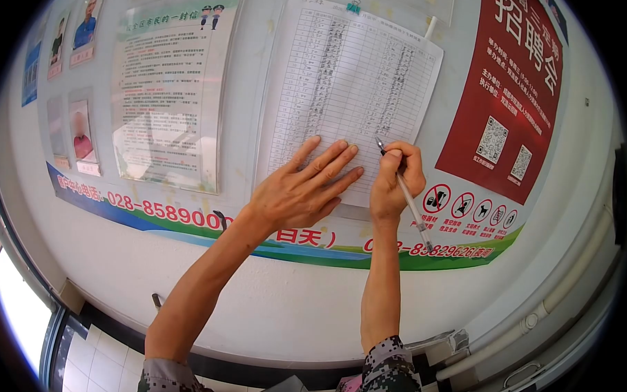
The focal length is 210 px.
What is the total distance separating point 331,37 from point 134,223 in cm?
50.1

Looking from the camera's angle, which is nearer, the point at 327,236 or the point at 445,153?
the point at 445,153

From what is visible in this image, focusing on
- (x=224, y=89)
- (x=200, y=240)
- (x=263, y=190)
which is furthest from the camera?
(x=200, y=240)

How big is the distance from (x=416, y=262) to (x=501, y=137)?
13.05 inches

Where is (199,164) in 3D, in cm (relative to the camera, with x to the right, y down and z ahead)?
(-16.7, -4.6, 27.5)

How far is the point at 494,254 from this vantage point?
1.559 feet

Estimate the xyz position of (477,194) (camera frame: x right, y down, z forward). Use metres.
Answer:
(0.339, -0.004, 0.341)

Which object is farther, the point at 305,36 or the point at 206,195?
the point at 206,195

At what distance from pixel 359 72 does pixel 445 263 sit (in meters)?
0.49

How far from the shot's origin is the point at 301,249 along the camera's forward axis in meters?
0.39

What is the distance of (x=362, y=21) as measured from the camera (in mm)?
181

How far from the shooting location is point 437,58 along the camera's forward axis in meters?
0.20

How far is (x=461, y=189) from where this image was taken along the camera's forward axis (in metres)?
0.33

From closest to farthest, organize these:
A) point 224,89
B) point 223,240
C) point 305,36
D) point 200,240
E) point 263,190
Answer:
1. point 305,36
2. point 224,89
3. point 223,240
4. point 263,190
5. point 200,240

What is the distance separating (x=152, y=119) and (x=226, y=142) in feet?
0.41

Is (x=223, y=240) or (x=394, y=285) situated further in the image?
(x=394, y=285)

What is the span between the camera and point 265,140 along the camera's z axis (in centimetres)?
26.4

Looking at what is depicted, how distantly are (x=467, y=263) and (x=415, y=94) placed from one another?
51.6cm

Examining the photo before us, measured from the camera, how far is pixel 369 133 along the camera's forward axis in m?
0.27

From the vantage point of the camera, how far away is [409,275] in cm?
69.3

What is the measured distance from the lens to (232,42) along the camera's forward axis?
19.1 centimetres

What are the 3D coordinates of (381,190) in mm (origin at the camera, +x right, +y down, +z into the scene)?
(86, -7, 259)

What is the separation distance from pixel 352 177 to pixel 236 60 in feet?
0.72
